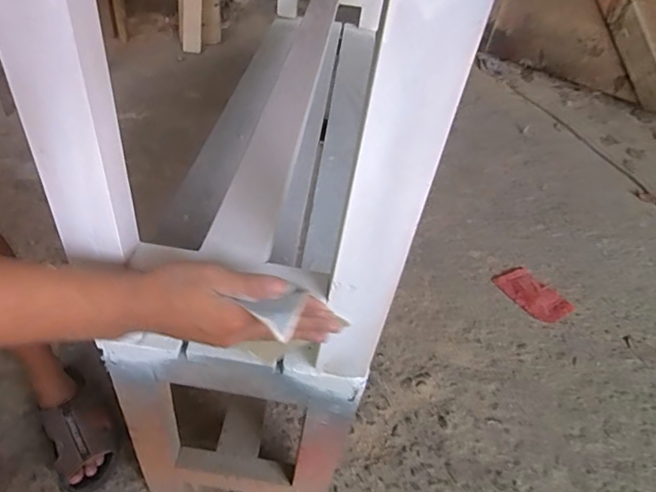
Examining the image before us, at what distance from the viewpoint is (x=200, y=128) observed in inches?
81.89

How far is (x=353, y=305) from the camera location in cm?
41.9

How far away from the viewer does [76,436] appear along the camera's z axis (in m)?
0.789

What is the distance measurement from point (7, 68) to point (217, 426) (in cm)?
79.0

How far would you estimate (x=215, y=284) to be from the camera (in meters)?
0.360

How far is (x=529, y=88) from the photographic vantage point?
254.7 cm

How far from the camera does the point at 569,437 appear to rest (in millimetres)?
1002

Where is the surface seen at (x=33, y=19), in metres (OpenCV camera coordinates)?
(-0.181, -0.139, 0.275)

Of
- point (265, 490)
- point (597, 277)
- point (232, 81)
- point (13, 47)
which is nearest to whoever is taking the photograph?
point (13, 47)

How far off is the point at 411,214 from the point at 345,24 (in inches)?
49.17

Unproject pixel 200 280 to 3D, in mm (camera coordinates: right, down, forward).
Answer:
(-100, 27, 357)

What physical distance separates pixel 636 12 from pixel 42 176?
2.652 meters

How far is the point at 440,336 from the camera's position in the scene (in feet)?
3.825

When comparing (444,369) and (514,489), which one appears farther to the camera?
(444,369)

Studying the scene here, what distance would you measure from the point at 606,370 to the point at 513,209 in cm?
66.3

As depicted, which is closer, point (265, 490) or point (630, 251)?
point (265, 490)

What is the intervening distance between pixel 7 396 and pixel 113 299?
0.769 meters

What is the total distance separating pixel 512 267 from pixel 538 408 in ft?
1.481

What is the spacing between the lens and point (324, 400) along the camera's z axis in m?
0.537

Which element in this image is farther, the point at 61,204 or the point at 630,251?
the point at 630,251

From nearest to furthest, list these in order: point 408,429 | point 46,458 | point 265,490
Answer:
point 265,490
point 46,458
point 408,429

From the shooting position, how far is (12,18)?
0.903ft

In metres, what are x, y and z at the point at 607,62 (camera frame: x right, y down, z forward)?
(1.381, -0.913, 2.381)
